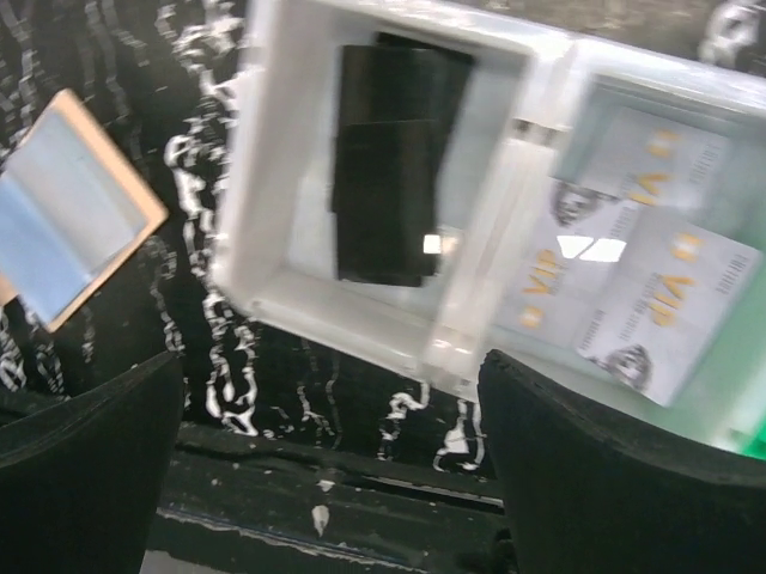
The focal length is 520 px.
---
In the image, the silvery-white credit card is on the right.
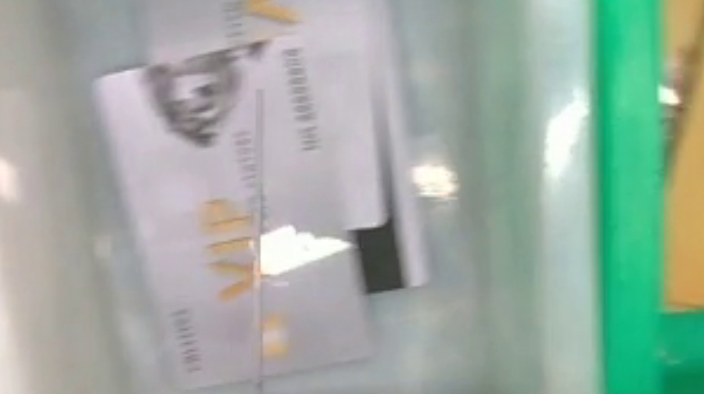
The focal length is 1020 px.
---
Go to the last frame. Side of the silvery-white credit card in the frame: left.
